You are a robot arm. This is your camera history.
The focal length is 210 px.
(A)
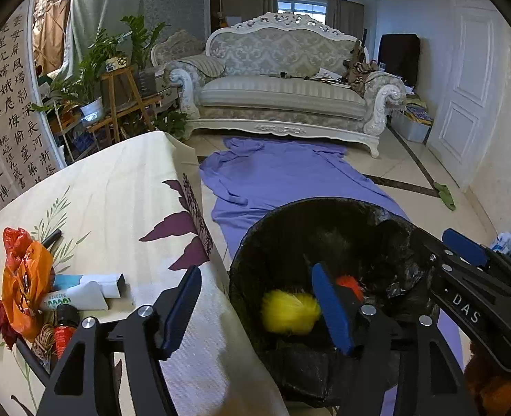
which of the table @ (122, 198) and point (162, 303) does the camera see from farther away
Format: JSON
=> {"result": "table @ (122, 198)"}
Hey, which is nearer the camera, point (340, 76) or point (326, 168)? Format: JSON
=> {"result": "point (326, 168)"}
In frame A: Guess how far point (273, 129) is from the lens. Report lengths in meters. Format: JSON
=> {"result_m": 1.55}
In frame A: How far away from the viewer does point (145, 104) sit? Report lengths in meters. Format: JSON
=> {"result_m": 1.12}
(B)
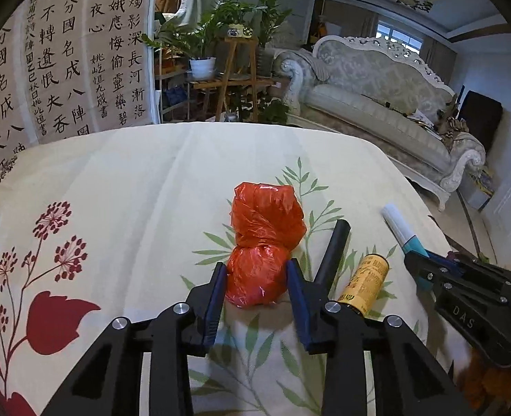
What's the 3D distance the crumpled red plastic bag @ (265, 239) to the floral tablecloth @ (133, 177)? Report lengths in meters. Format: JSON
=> {"result_m": 0.16}
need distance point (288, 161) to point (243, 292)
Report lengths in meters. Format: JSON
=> {"result_m": 0.17}
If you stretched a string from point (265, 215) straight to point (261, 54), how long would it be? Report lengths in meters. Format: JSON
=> {"result_m": 1.35}
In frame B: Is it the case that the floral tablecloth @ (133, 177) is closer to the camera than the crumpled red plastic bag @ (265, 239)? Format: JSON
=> {"result": false}
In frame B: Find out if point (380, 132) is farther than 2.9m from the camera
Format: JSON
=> {"result": false}
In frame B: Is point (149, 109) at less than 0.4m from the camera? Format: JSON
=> {"result": false}
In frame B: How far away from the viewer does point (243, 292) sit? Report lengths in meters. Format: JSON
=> {"result_m": 0.11}
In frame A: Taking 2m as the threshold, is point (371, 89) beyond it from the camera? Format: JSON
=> {"result": false}
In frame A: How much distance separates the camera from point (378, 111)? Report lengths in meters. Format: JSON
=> {"result_m": 1.27}
